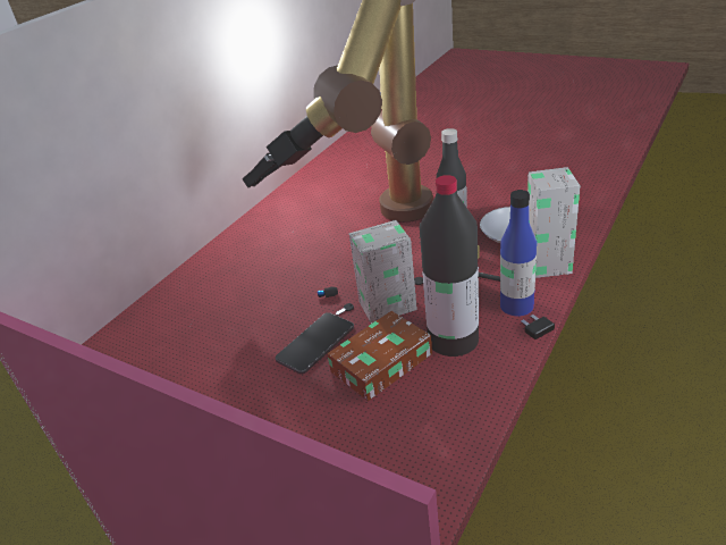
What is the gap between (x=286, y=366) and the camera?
112.2 centimetres

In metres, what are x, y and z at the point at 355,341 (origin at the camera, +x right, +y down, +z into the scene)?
(-0.012, 0.115, 1.094)

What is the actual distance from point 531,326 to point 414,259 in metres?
0.312

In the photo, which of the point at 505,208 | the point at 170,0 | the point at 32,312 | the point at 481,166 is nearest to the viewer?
the point at 32,312

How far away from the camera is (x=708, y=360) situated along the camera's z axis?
2.102m

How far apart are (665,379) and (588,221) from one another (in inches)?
37.11

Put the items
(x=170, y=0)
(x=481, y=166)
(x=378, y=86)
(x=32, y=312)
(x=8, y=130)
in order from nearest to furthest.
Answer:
(x=8, y=130) < (x=32, y=312) < (x=170, y=0) < (x=481, y=166) < (x=378, y=86)

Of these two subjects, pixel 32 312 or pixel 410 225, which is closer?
pixel 32 312

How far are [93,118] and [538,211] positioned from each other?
804 millimetres

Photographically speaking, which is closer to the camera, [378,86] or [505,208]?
[505,208]

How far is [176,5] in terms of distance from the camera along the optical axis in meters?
1.261

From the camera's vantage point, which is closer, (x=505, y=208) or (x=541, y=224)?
(x=541, y=224)

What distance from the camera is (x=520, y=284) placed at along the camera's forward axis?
112.2cm

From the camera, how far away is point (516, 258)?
1.091 m

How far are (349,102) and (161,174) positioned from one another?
0.439 m

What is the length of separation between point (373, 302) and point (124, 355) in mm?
469

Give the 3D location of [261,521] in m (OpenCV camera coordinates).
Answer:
(-0.145, 0.356, 0.937)

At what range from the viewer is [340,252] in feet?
4.564

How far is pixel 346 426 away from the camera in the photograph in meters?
1.006

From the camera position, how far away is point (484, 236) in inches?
54.20

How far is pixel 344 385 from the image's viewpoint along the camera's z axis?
42.37 inches

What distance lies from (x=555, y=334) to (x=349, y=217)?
57.4 centimetres

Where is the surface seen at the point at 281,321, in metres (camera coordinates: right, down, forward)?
(-0.152, 0.093, 1.227)
